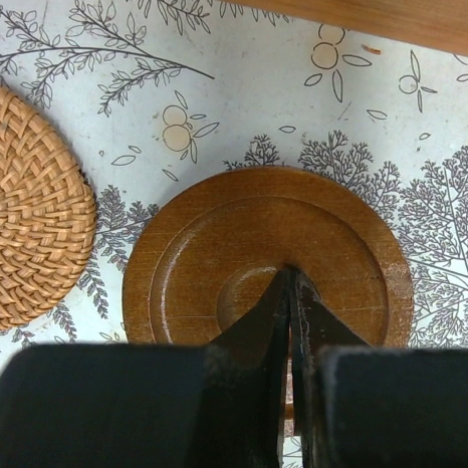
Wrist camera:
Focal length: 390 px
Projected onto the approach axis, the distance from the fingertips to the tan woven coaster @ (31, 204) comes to eighteen millimetres.
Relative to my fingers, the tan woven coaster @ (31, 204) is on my left.
